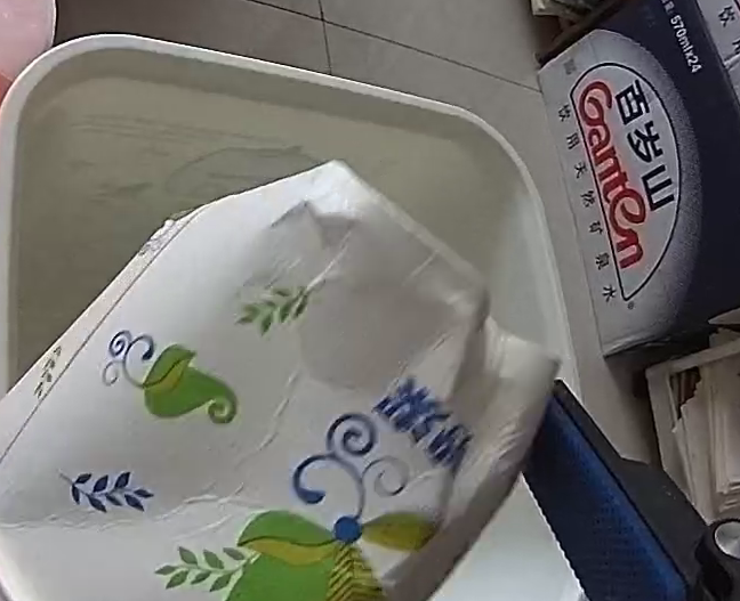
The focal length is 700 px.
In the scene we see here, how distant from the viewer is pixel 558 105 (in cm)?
79.1

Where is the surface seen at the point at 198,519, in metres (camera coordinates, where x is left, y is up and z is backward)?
(0.021, -0.029, -0.086)

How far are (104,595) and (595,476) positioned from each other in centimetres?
6.7

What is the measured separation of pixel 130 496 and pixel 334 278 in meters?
0.040

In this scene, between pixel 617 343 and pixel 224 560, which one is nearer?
pixel 224 560

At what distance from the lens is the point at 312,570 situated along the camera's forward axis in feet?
0.280

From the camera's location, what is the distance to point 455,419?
0.098 m

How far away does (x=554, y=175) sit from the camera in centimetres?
77.0

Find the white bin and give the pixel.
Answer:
(254, 98)

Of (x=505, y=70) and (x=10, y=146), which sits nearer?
(x=10, y=146)

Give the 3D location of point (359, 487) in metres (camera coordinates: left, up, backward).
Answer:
(0.001, -0.025, -0.091)

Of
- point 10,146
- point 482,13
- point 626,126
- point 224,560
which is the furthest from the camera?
point 482,13

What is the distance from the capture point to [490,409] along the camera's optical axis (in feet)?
0.333

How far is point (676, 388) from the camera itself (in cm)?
71.0

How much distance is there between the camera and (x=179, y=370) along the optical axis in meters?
0.092

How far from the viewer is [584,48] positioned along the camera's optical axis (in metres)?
0.755

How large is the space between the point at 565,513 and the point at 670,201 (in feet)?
2.105
